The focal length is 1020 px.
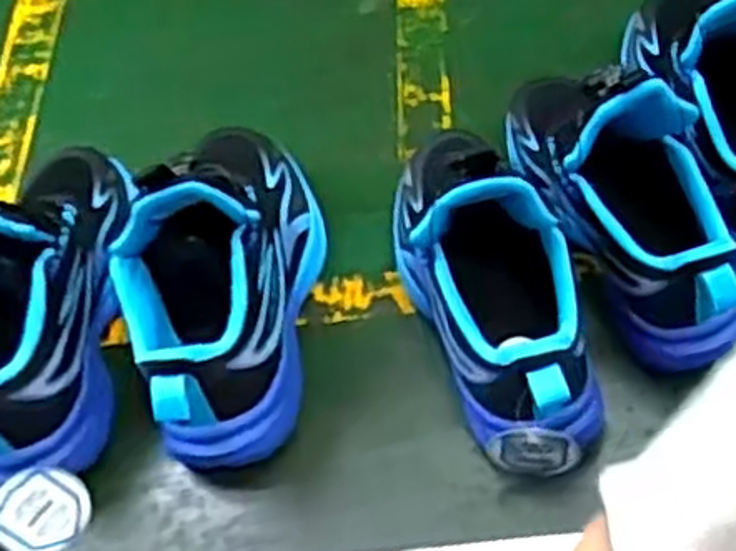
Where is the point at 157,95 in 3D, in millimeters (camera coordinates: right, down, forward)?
(-155, -137, 828)

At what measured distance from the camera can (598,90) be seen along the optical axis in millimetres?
549

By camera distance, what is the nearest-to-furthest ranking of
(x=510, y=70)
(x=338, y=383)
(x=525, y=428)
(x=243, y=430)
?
(x=525, y=428), (x=243, y=430), (x=338, y=383), (x=510, y=70)

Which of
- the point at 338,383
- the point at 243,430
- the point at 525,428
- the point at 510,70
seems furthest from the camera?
the point at 510,70

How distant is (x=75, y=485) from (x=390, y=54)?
389mm

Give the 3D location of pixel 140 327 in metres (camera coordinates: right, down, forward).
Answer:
(-0.118, 0.028, 0.583)

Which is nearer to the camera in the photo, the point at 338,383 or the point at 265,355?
the point at 265,355

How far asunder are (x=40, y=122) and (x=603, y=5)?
1.426ft

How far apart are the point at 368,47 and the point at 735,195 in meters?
0.34

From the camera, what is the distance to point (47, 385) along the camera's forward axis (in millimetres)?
595

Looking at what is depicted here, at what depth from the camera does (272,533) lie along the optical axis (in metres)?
0.59

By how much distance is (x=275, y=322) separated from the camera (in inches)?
23.61

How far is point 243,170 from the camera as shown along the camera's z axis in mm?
674

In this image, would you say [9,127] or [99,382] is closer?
[99,382]

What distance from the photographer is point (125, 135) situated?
0.81m

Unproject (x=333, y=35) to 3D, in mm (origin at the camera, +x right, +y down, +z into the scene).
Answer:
(-23, -188, 824)

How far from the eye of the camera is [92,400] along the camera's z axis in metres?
0.64

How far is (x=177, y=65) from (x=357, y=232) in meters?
0.24

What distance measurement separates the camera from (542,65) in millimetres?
756

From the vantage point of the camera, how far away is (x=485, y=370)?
528mm

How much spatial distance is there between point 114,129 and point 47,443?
293 mm

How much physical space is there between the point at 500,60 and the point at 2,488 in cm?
44.0

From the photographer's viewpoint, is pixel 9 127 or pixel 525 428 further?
pixel 9 127
